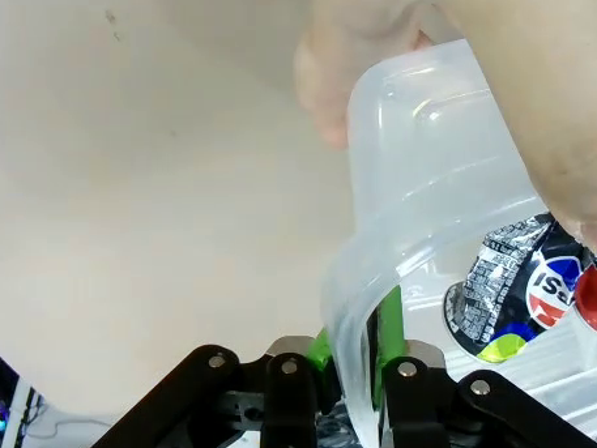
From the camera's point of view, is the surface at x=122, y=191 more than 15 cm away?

Yes.

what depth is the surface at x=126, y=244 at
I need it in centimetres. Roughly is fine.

About 38 cm.

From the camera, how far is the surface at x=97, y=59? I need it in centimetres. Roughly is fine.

About 28 cm from the camera.

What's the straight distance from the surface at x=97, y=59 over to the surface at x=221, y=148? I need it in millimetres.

I'd say 106 mm.

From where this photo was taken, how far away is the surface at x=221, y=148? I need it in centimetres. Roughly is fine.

Estimated at 33 cm.

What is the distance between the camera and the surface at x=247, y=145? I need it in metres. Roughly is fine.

About 0.33 m from the camera.

